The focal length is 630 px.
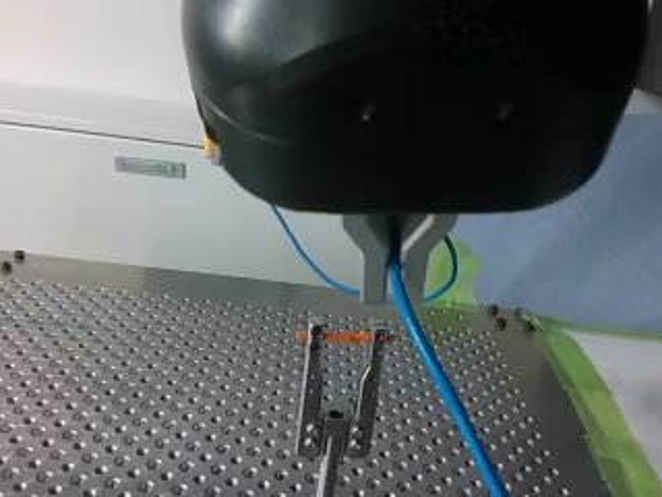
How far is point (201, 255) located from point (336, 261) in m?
0.24

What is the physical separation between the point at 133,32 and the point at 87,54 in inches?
4.06

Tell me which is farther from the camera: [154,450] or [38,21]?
[38,21]

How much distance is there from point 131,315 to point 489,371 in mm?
326

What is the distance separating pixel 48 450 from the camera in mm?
398

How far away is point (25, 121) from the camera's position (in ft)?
3.51

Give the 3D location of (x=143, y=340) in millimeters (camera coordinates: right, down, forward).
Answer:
(-158, 78, 534)

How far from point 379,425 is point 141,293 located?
282 millimetres

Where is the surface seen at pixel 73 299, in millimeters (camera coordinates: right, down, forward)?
(-238, 47, 586)

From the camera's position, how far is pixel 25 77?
127.7 cm

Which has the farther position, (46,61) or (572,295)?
(46,61)

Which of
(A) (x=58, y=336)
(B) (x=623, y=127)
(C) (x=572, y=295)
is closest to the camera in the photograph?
(A) (x=58, y=336)

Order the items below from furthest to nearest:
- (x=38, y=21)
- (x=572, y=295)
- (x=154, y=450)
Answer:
(x=38, y=21) → (x=572, y=295) → (x=154, y=450)

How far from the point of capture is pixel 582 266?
877mm

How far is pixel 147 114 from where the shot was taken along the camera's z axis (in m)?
1.17

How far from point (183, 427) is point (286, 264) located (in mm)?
711

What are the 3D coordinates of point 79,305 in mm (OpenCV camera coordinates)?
(-228, 52, 576)

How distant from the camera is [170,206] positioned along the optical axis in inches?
43.79

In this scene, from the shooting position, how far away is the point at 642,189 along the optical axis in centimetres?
96.0

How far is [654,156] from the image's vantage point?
1005 millimetres

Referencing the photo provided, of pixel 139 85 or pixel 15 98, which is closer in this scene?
pixel 15 98

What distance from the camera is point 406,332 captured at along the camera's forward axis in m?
0.61

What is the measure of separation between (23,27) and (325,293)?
94.9 cm
